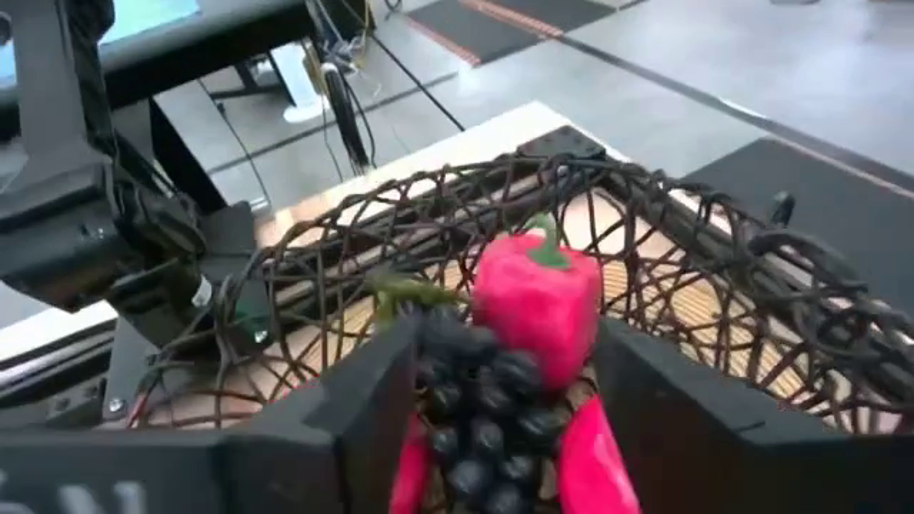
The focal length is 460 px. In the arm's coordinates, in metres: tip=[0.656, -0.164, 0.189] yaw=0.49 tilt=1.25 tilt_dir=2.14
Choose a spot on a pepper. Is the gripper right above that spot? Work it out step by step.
Pepper: at (536, 306)
Going straight down, the gripper lands: below the image
Offset right in the image ≈ 0.008 m
Offset up in the image ≈ 0.091 m
Image right, in the arm's axes = (cos(yaw), sin(yaw)) = (cos(0.49), sin(0.49)) = (0.882, 0.471)
Image up, in the arm's axes = (-sin(yaw), cos(yaw)) = (-0.471, 0.882)
Move = offset right × image right + offset up × image up = 0.008 × (0.882, 0.471) + 0.091 × (-0.471, 0.882) = (-0.036, 0.084) m
Goal = tip + move = (0.656, -0.164) + (-0.036, 0.084) = (0.620, -0.080) m
Length of the move = √((-0.036)² + 0.084²) = 0.091 m
Lined up (within 0.02 m)? 0.091 ≥ 0.02, so no
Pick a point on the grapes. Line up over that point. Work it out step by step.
Grapes: at (479, 386)
Going straight down, the gripper lands: below the image
Offset right in the image ≈ -0.028 m
Offset up in the image ≈ 0.067 m
Image right, in the arm's axes = (cos(yaw), sin(yaw)) = (cos(0.49), sin(0.49)) = (0.882, 0.471)
Image up, in the arm's axes = (-sin(yaw), cos(yaw)) = (-0.471, 0.882)
Move = offset right × image right + offset up × image up = -0.028 × (0.882, 0.471) + 0.067 × (-0.471, 0.882) = (-0.056, 0.046) m
Goal = tip + move = (0.656, -0.164) + (-0.056, 0.046) = (0.600, -0.118) m
Length of the move = √((-0.056)² + 0.046²) = 0.072 m
Lined up to begin with (within 0.02 m)? 0.072 ≥ 0.02, so no
